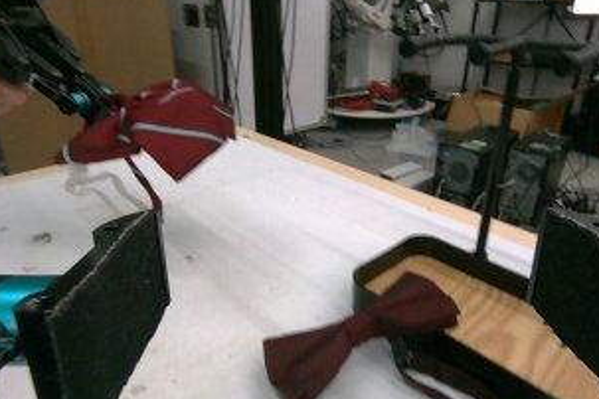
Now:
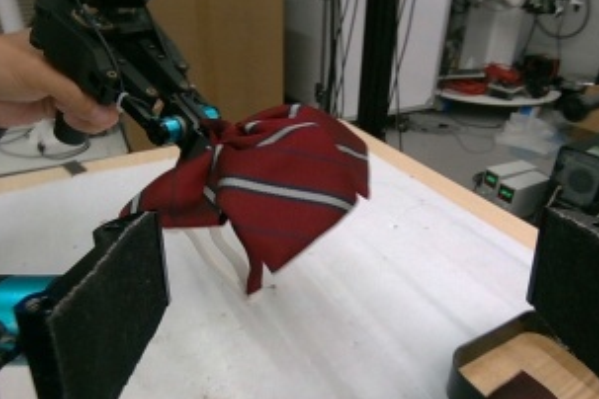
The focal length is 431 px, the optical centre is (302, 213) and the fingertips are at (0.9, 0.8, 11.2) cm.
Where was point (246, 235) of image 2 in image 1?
[157, 157]
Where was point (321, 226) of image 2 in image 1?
[206, 151]
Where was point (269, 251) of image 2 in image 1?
[173, 166]
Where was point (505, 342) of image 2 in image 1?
[395, 264]
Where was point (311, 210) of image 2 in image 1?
[197, 142]
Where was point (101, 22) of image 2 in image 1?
[4, 18]
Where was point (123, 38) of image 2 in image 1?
[24, 31]
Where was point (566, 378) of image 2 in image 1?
[443, 280]
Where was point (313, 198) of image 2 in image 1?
[197, 135]
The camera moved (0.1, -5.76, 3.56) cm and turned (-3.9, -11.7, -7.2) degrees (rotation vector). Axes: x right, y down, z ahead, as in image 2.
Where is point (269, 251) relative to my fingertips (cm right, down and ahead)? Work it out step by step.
Same point in image 1: (173, 166)
Lens distortion: small
Without the rotation = (173, 166) rotated by (3.9, 11.7, 7.2) degrees = (272, 128)
Shift in y = 128 - 251 = -123 px
Pixels from centre = 128 - 213 = -85 px
Depth = (focal length · move down - pixels from centre · move ahead) / shift = (431 · (-5.76) - (-85) · 3.56) / (-123) = (-2482.56 - (-302.6)) / (-123) = -2179.96 / (-123) = 17.7 cm
Right of the camera = (x - centre x) · depth / focal length = (269 - 302) · 17.7 / 431 = -1.4 cm
Down from the camera = (y - centre y) · depth / focal length = (251 - 213) · 17.7 / 431 = 1.6 cm
From the fingertips = (right, down, depth) - fingertips = (-1.4, 1.6, 17.7) - (0.9, 0.8, 11.2) = (-2.3, 0.8, 6.5) cm
Would closing now pinch that exact spot? no
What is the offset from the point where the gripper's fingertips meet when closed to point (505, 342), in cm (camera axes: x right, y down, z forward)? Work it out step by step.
Same point in image 1: (395, 264)
Lens distortion: small
Without the rotation = (395, 264) rotated by (3.9, 11.7, 7.2) degrees = (486, 254)
Shift in y = 254 - 342 = -88 px
Pixels from centre = 254 - 213 = 41 px
Depth = (focal length · move down - pixels from centre · move ahead) / shift = (431 · (-5.76) - 41 · 3.56) / (-88) = (-2482.56 - 145.96) / (-88) = -2628.52 / (-88) = 29.9 cm
Right of the camera ≈ 14.2 cm
Down from the camera ≈ 9.1 cm
From the fingertips = (right, down, depth) - fingertips = (14.2, 9.1, 29.9) - (0.9, 0.8, 11.2) = (13.3, 8.3, 18.7) cm
Would closing now pinch that exact spot? no
